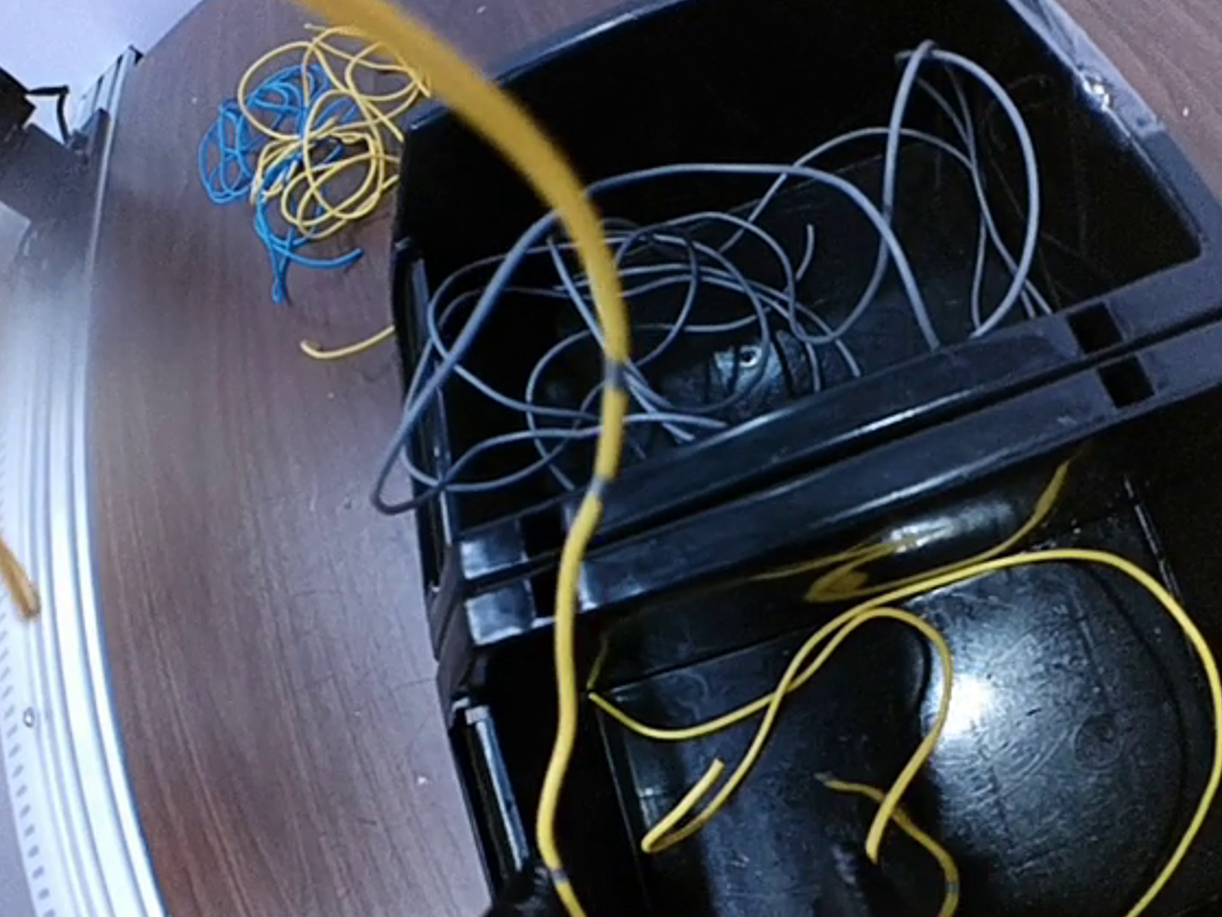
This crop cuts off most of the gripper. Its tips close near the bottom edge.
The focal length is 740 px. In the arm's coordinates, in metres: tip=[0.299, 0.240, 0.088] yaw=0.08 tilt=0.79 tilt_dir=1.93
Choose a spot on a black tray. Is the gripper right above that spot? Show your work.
Black tray: pixel (1209, 453)
Where the gripper would land: (782, 821)
Offset right in the image ≈ 0.093 m
Offset up in the image ≈ 0.064 m
Image right, in the arm's axes = (cos(yaw), sin(yaw)) = (cos(0.08), sin(0.08)) = (0.997, 0.080)
Image up, in the arm's axes = (-sin(yaw), cos(yaw)) = (-0.080, 0.997)
Move = offset right · image right + offset up · image up = 0.093 · (0.997, 0.080) + 0.064 · (-0.080, 0.997) = (0.088, 0.071) m
New position = tip + move = (0.299, 0.240) + (0.088, 0.071) = (0.387, 0.311) m
Length of the move = √(0.088² + 0.071²) = 0.113 m
Lined up (within 0.02 m)? 0.113 ≥ 0.02, so no
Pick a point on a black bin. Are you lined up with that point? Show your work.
Black bin: pixel (734, 64)
Where the gripper would land: (782, 821)
Offset right in the image ≈ 0.008 m, ignoring height (the point only appears left of the landing spot because of the viewpoint)
Offset up in the image ≈ 0.175 m
Image right, in the arm's axes = (cos(yaw), sin(yaw)) = (cos(0.08), sin(0.08)) = (0.997, 0.080)
Image up, in the arm's axes = (-sin(yaw), cos(yaw)) = (-0.080, 0.997)
Move = offset right · image right + offset up · image up = 0.008 · (0.997, 0.080) + 0.175 · (-0.080, 0.997) = (-0.006, 0.175) m
New position = tip + move = (0.299, 0.240) + (-0.006, 0.175) = (0.293, 0.415) m
Length of the move = √((-0.006)² + 0.175²) = 0.175 m
Lined up (within 0.02 m)? 0.175 ≥ 0.02, so no
